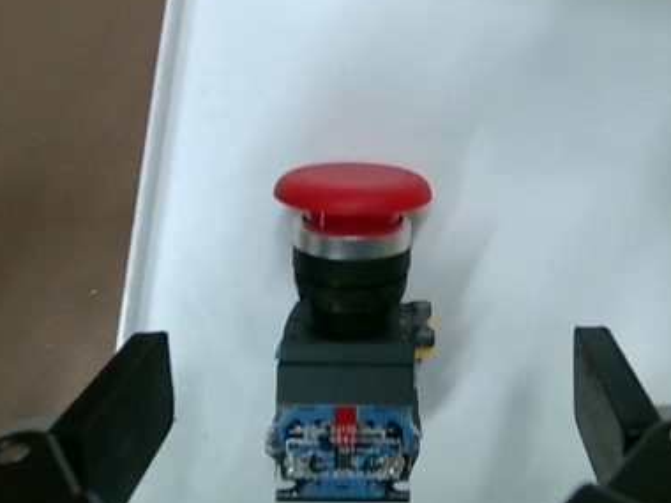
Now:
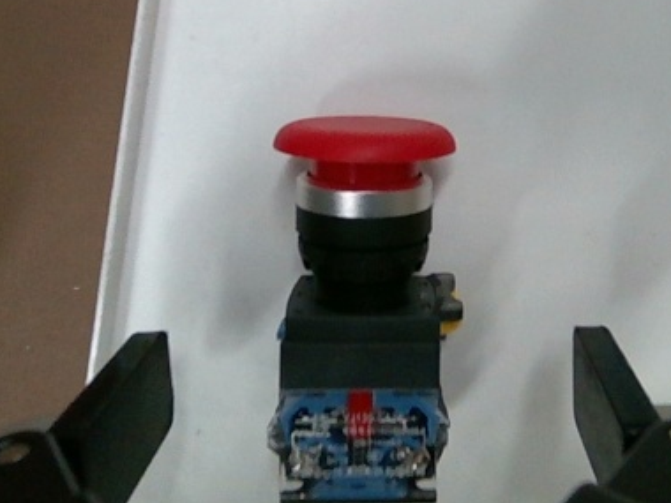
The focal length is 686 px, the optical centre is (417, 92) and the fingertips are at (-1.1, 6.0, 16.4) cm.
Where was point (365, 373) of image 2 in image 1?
[350, 391]
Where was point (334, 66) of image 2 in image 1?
[329, 116]
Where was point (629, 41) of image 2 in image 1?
[594, 90]
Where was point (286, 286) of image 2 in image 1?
[284, 312]
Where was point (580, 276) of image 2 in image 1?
[546, 299]
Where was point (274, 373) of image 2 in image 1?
[272, 388]
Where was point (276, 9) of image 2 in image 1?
[278, 66]
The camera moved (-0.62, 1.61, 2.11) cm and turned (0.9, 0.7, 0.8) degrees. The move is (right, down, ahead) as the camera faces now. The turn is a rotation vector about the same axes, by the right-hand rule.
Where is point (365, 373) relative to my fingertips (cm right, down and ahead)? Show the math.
Match in image 1: (350, 391)
Lens distortion: small
Without the rotation = (350, 391) rotated by (-0.9, -0.7, -0.8) degrees = (345, 405)
Parallax in y = 405 − 373 = 32 px
Pixels from centre = 405 − 92 = 313 px
Depth = (focal length × move down − pixels from centre × move ahead) / parallax = (686 × 1.61 − 313 × 2.11) / 32 = (1104.46 − 660.43) / 32 = 444.03 / 32 = 13.9 cm
Right of the camera = (x − centre x) × depth / focal length = (365 − 417) × 13.9 / 686 = -1.1 cm
Down from the camera = (y − centre y) × depth / focal length = (373 − 92) × 13.9 / 686 = 5.7 cm
Offset = (right, down, depth) − fingertips = (-1.1, 5.7, 13.9) − (-1.1, 6.0, 16.4) = (0.0, -0.3, -2.5) cm
Between the fingers? maybe
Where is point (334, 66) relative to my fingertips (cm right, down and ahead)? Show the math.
Match in image 1: (329, 116)
Lens distortion: small
Without the rotation = (329, 116) rotated by (-0.9, -0.7, -0.8) degrees = (321, 128)
Parallax in y = 128 − 66 = 62 px
Pixels from centre = 128 − 92 = 36 px
Depth = (focal length × move down − pixels from centre × move ahead) / parallax = (686 × 1.61 − 36 × 2.11) / 62 = (1104.46 − 75.96) / 62 = 1028.5 / 62 = 16.6 cm
Right of the camera = (x − centre x) × depth / focal length = (334 − 417) × 16.6 / 686 = -2.0 cm
Down from the camera = (y − centre y) × depth / focal length = (66 − 92) × 16.6 / 686 = -0.6 cm
Offset = (right, down, depth) − fingertips = (-2.0, -0.6, 16.6) − (-1.1, 6.0, 16.4) = (-0.9, -6.6, 0.2) cm
Between the fingers? no
